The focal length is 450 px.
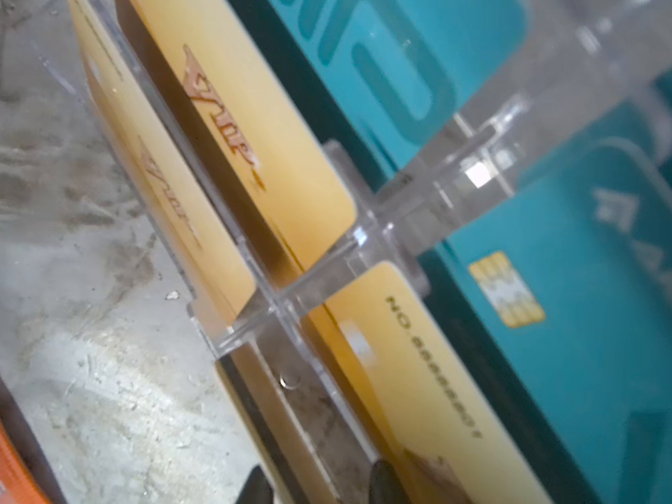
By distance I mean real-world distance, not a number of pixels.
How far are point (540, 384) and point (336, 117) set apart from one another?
0.053m

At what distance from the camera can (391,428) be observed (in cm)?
9.9

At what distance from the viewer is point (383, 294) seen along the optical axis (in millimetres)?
74

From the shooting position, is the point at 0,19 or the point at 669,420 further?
the point at 0,19

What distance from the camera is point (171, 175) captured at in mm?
108

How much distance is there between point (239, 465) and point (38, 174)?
11.4cm

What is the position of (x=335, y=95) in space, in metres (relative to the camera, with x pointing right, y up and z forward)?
(0.000, 0.025, 0.076)

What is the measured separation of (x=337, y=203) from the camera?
0.072 metres

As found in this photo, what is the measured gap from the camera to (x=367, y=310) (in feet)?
0.267

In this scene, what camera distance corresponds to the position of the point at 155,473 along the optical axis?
0.474ft

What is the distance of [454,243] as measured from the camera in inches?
2.81

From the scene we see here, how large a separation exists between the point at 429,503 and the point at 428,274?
0.053 metres

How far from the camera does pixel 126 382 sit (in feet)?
0.479

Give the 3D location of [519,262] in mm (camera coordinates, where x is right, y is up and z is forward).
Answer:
(25, -1, 63)

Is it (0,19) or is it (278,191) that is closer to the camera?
(278,191)

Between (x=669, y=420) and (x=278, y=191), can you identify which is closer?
(x=669, y=420)

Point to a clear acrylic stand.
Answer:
(488, 168)

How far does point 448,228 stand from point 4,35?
172 millimetres
